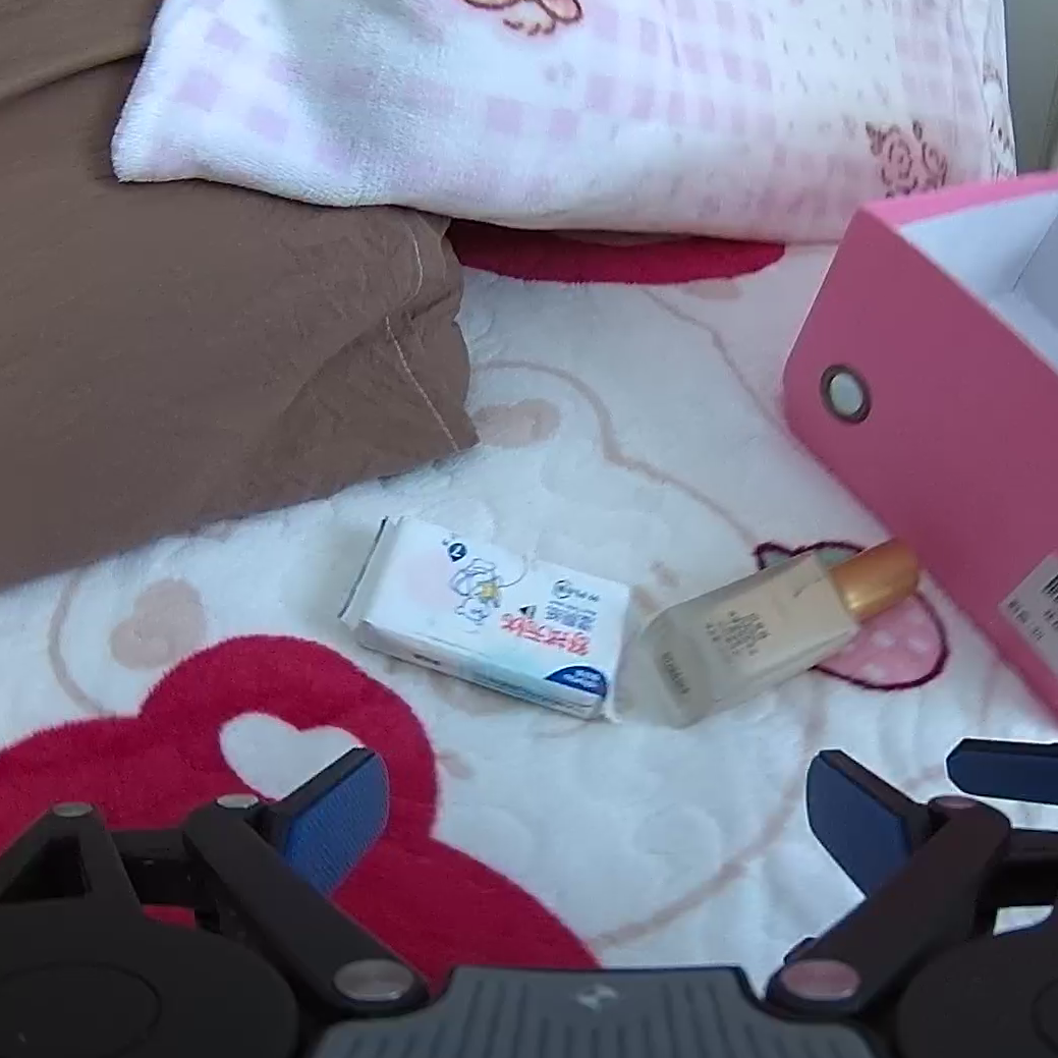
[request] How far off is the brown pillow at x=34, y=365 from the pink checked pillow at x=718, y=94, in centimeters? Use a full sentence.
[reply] Measured point to point, the pink checked pillow at x=718, y=94 and the brown pillow at x=34, y=365 are 29.5 cm apart.
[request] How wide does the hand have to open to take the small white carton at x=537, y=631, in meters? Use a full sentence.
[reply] Side to side, the width of the small white carton at x=537, y=631 is about 0.042 m.
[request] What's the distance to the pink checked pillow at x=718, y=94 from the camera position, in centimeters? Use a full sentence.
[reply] The distance between the lens and the pink checked pillow at x=718, y=94 is 29.0 cm.
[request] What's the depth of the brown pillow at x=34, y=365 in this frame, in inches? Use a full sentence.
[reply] The brown pillow at x=34, y=365 has a depth from the camera of 6.9 in.
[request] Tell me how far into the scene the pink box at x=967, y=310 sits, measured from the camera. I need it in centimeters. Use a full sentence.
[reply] The distance from the camera to the pink box at x=967, y=310 is 22.3 cm.
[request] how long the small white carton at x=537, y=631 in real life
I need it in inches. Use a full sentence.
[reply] The true length of the small white carton at x=537, y=631, not its pixel size, is 3.3 in.
